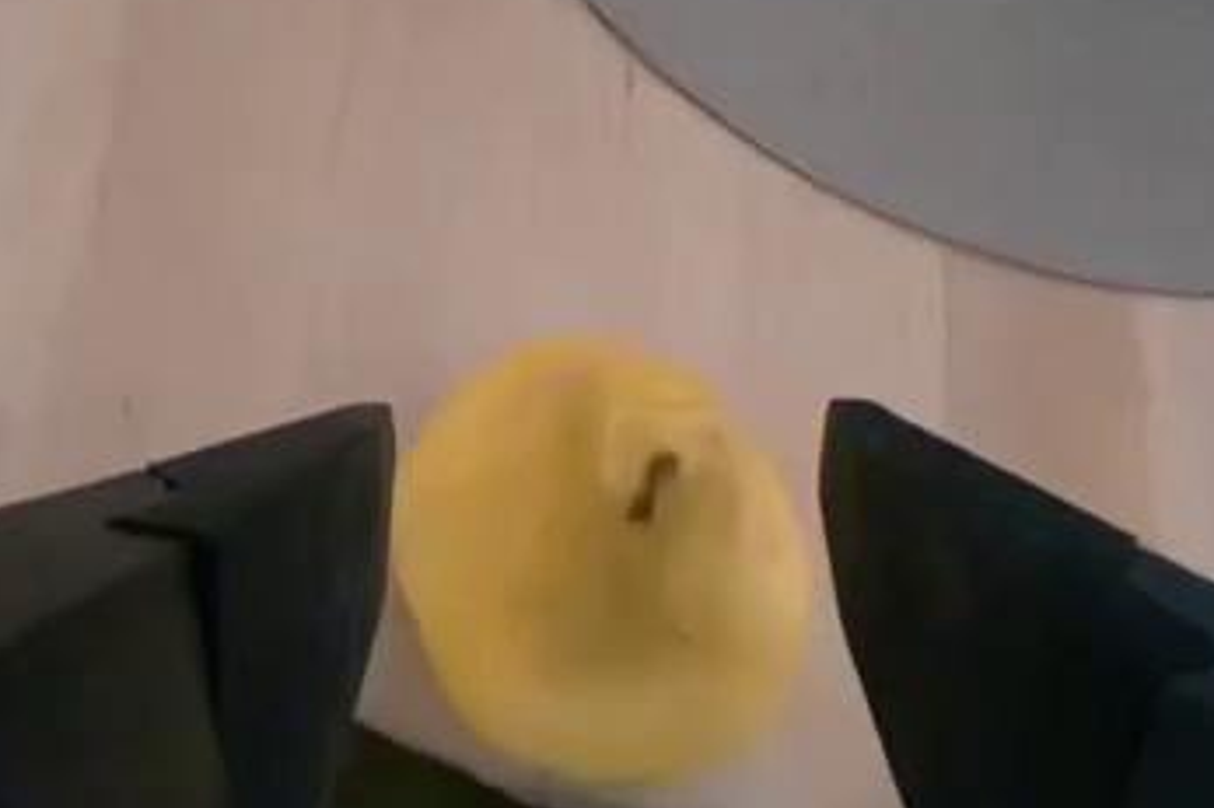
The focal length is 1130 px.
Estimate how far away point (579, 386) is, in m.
0.174
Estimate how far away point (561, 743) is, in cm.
17.4
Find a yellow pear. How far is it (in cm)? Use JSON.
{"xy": [596, 540], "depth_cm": 15.4}
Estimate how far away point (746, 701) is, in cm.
17.7
